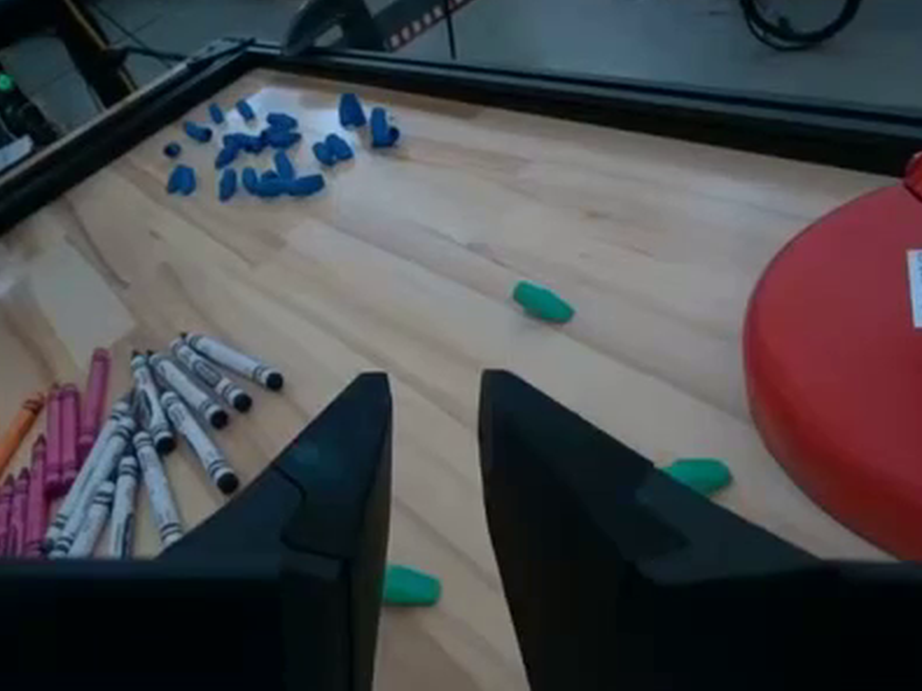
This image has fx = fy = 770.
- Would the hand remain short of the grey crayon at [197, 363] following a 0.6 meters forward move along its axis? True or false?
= False.
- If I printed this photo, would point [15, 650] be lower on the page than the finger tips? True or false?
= True.
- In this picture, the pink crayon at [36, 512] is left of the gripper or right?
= left
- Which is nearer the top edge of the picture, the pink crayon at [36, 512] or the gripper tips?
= The gripper tips.
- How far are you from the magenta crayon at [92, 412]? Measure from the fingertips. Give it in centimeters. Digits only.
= 32.1
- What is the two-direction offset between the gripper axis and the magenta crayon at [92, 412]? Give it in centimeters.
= left 14.9, down 14.7
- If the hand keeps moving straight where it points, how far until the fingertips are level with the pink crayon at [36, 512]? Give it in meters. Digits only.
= 0.184
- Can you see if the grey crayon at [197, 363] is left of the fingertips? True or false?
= True.
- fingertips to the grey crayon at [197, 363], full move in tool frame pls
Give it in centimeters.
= left 9.2, down 11.8, forward 24.2
